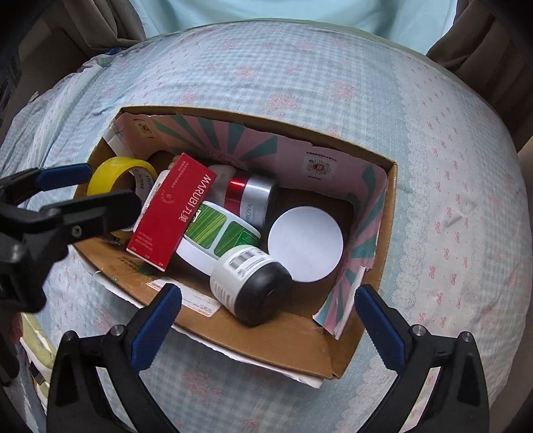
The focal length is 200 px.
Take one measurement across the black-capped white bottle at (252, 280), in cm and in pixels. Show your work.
Physical span ≈ 5.4 cm
Edges: (226, 309), (274, 258)
Span in pixels = sqrt((274 - 226)^2 + (309 - 258)^2) = 70 px
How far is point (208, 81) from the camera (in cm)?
29.4
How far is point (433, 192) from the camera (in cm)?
21.4
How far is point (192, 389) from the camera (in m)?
0.19
